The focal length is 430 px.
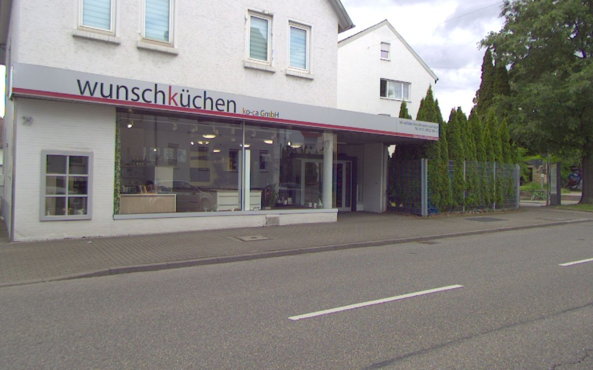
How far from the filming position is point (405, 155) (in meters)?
17.7

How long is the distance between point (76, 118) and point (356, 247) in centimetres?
689

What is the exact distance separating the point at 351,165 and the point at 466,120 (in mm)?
5470

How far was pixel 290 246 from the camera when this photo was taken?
931 cm

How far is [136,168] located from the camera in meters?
13.7

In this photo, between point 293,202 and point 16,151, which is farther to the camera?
point 293,202

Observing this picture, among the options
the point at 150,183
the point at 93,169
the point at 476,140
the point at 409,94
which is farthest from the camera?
the point at 409,94

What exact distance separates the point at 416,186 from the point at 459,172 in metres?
2.30

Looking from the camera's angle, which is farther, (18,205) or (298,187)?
(298,187)

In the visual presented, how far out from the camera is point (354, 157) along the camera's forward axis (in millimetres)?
19419

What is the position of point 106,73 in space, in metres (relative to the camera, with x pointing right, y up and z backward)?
(-4.22, 2.38, -9.07)

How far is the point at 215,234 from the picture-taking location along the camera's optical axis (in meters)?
10.2

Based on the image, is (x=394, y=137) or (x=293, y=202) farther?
(x=394, y=137)

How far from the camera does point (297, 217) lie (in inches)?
515

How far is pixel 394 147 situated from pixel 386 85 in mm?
16803

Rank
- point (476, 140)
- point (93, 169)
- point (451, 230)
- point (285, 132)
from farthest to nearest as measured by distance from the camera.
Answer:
point (476, 140)
point (285, 132)
point (451, 230)
point (93, 169)

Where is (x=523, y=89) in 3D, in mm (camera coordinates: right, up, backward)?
(12134, 4952, -24068)

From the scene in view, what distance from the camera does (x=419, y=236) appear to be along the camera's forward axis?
11.8 metres

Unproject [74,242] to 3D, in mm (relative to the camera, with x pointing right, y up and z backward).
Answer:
(-4677, -1162, -8628)

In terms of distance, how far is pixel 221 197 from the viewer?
13243mm

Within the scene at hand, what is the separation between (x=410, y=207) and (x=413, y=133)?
3.03 meters

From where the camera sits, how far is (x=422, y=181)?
55.2 feet

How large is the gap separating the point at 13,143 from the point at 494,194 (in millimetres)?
18808
